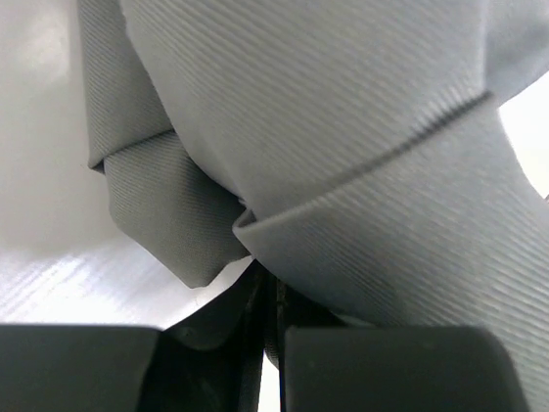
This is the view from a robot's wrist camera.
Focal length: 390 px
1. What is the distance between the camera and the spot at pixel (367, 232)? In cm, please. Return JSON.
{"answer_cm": 7.1}
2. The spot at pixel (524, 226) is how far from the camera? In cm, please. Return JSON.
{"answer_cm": 6.9}
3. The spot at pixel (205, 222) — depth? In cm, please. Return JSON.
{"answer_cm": 12.5}
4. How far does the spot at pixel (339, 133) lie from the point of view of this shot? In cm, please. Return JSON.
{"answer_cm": 6.7}
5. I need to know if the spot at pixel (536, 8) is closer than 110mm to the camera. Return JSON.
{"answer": false}
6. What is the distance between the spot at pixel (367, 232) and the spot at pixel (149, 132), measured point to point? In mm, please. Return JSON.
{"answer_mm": 78}
